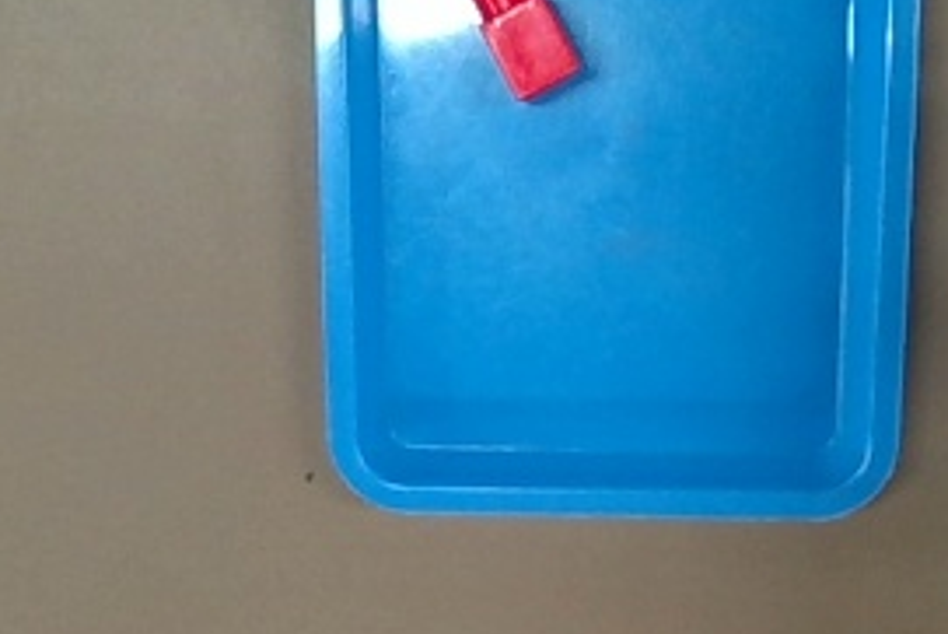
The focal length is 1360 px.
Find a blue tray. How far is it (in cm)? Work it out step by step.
Pixel: (610, 295)
Endpoints: (320, 136), (914, 136)
Span in pixels = 914 - 320 = 594 px
True span ≈ 26.5 cm
Distance = focal length × true span / span in pixels = 1360 × 26.5 / 594 = 60.7 cm
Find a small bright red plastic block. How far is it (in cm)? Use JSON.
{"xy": [533, 50], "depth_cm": 59.7}
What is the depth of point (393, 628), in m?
0.68
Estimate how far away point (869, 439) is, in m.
0.62
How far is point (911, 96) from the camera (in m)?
0.60
